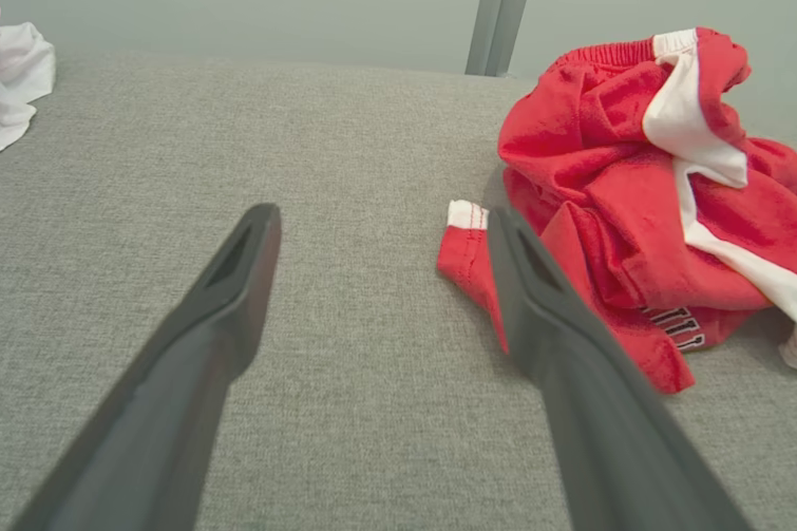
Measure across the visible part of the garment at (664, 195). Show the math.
Actual size ≈ 15.3 cm
Endpoints: (586, 48), (735, 328)
Size in the image = √((735 - 586)² + (328 - 48)²) = 317 px
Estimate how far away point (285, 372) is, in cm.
19.8
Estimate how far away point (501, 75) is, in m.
0.811
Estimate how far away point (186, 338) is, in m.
0.073
